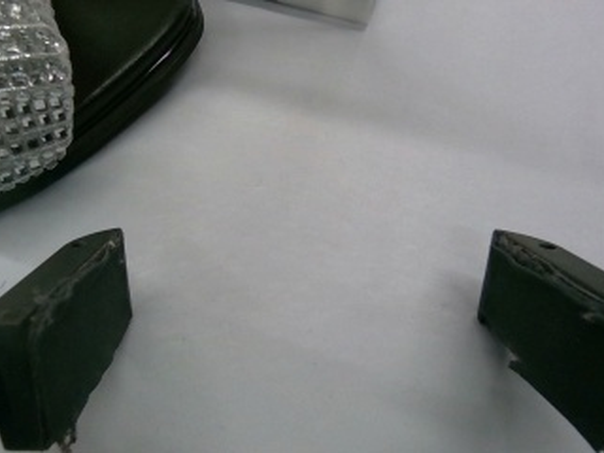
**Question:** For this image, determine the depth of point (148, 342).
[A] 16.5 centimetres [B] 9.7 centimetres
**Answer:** B

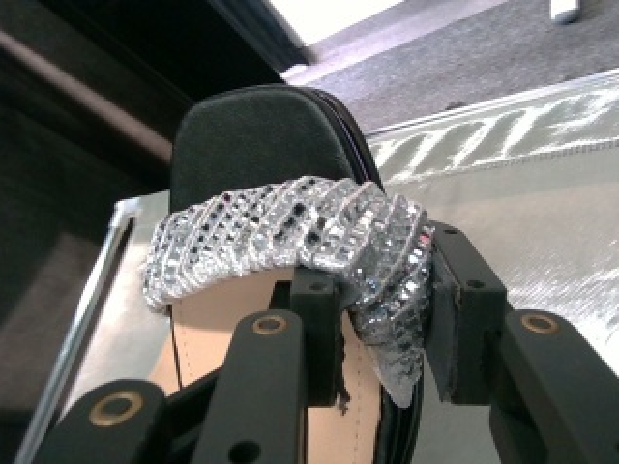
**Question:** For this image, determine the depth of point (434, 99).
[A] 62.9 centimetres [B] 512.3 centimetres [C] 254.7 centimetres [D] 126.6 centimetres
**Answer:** D

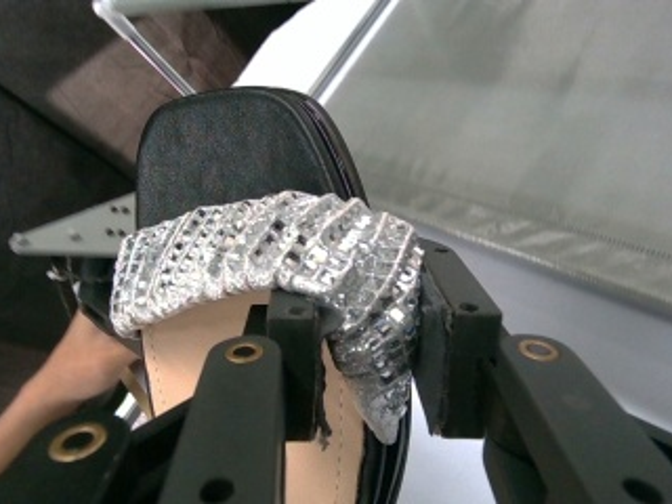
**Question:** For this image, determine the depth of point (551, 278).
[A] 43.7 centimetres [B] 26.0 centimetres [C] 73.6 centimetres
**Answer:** B

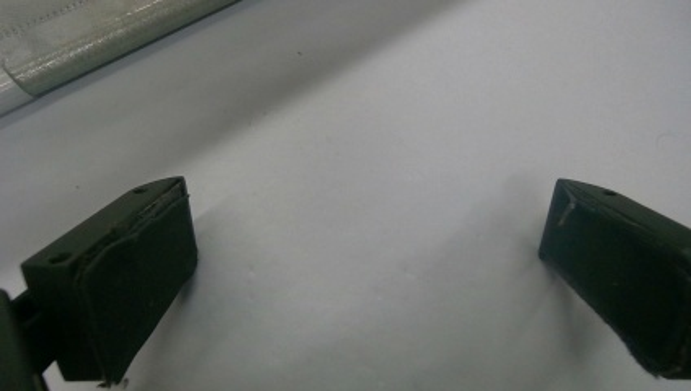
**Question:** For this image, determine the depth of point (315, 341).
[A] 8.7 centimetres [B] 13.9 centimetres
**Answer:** A

